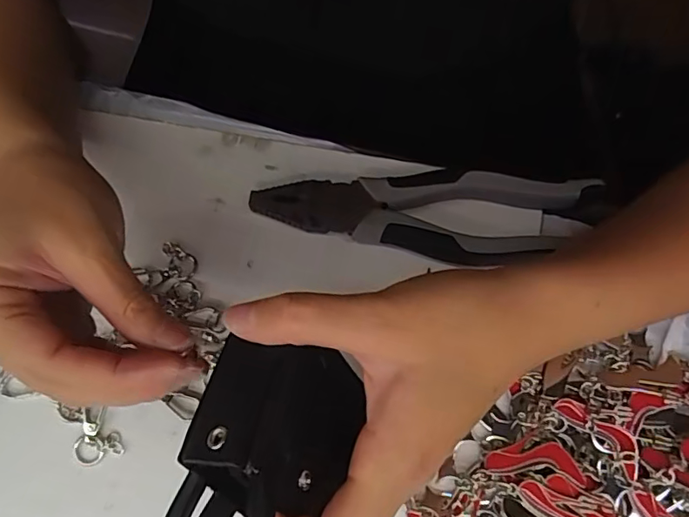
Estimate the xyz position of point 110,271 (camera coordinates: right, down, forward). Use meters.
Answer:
(-0.089, 0.005, 0.197)

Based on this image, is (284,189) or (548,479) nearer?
(548,479)

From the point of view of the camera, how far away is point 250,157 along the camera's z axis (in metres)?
0.317

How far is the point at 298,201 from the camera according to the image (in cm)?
29.3

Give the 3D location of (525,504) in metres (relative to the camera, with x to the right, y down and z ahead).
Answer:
(0.088, 0.119, 0.249)

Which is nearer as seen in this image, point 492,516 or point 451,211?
point 492,516

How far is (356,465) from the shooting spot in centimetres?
17.8

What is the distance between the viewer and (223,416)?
0.581 ft

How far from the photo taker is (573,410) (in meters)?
0.262

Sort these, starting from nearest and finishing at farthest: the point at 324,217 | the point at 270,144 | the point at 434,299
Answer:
the point at 434,299 < the point at 324,217 < the point at 270,144

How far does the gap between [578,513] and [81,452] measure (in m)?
0.251

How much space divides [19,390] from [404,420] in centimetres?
22.2

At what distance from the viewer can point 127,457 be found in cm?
26.5

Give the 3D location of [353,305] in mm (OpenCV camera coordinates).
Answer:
(3, 16, 179)

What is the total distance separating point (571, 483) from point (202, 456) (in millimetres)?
182

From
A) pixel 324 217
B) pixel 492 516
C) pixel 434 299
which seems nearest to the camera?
pixel 434 299

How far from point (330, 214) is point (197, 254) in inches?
3.18

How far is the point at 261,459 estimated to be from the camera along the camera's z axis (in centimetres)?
16.8

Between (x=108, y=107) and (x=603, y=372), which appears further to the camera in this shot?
(x=108, y=107)

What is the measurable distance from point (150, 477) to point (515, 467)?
18.4cm

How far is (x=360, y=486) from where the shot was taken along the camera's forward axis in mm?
173

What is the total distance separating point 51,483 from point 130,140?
19.7 centimetres

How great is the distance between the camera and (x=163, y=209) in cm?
30.6
